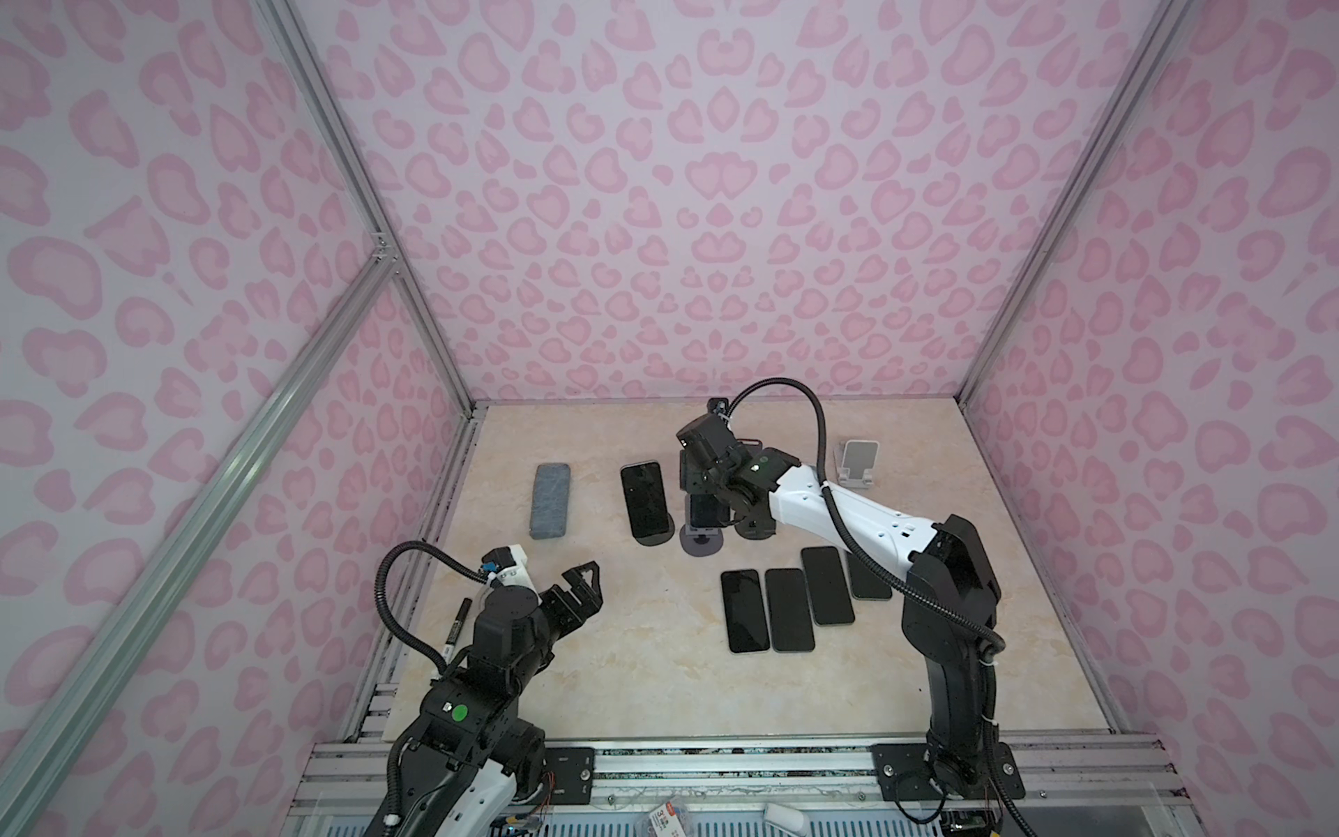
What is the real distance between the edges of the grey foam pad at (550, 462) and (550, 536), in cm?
16.0
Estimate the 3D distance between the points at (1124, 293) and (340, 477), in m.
1.293
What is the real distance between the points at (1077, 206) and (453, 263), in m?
1.107
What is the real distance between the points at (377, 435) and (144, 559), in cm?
42.2
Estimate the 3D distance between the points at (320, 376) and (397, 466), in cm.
29.7
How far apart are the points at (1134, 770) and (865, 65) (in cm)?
111.6
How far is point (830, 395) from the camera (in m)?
1.267
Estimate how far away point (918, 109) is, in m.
0.818
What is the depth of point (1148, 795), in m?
0.737
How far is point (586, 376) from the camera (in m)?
1.208
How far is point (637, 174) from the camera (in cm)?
88.3
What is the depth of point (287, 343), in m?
0.733
